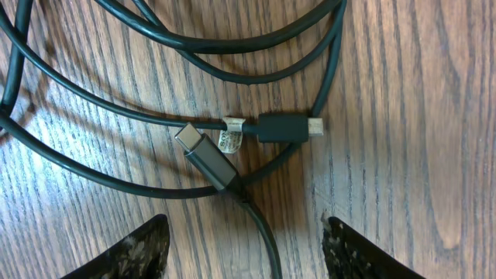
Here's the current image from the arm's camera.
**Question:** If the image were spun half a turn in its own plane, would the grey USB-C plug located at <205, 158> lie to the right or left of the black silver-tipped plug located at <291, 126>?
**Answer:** right

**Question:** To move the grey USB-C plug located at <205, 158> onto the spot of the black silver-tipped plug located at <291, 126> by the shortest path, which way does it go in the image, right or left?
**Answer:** right

